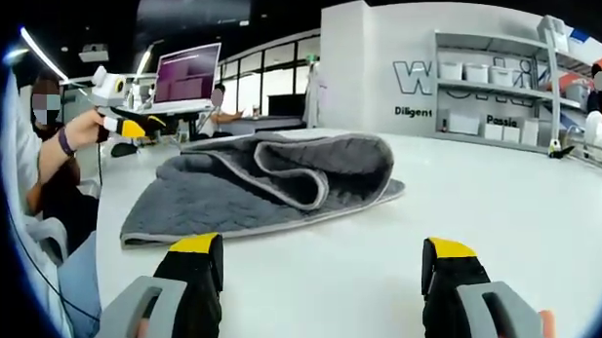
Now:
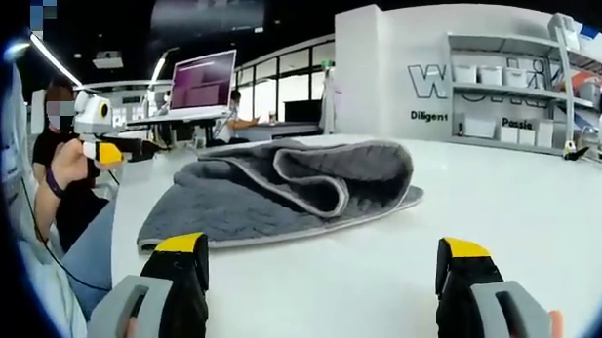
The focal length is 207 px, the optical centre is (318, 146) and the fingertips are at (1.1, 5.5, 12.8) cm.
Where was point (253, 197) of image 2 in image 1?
[234, 190]
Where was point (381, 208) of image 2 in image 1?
[361, 201]
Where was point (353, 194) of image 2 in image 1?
[333, 186]
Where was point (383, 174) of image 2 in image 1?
[363, 167]
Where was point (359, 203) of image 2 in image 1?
[339, 195]
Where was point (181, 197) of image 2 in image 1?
[164, 191]
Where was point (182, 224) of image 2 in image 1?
[165, 219]
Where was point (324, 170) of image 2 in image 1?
[304, 163]
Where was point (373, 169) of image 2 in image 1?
[353, 162]
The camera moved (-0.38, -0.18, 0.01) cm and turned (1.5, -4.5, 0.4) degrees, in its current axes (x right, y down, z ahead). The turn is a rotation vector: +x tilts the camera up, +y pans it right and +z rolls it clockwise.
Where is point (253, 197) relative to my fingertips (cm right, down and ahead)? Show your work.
Match in image 1: (234, 190)
Lens distortion: small
Without the rotation = (234, 190) rotated by (-1.5, 4.5, -0.4) degrees = (252, 195)
Disparity in y = 195 - 197 = -2 px, too small to triangulate
Depth ≈ 24.3 cm
Right of the camera ≈ -8.1 cm
Down from the camera ≈ 6.4 cm
From the fingertips = (right, down, depth) - fingertips = (-8.1, 6.4, 24.3) - (1.1, 5.5, 12.8) = (-9.2, 0.9, 11.5) cm
Would the fingertips close on that exact spot? no
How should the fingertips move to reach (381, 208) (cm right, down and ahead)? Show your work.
Match in image 1: (361, 201)
Lens distortion: small
Without the rotation = (361, 201) rotated by (-1.5, 4.5, -0.4) degrees = (379, 208)
Disparity in x = 379 - 381 = -2 px, too small to triangulate
Depth ≈ 21.5 cm
Right of the camera ≈ 6.9 cm
Down from the camera ≈ 7.0 cm
From the fingertips = (right, down, depth) - fingertips = (6.9, 7.0, 21.5) - (1.1, 5.5, 12.8) = (5.8, 1.5, 8.7) cm
Would the fingertips close on that exact spot? no
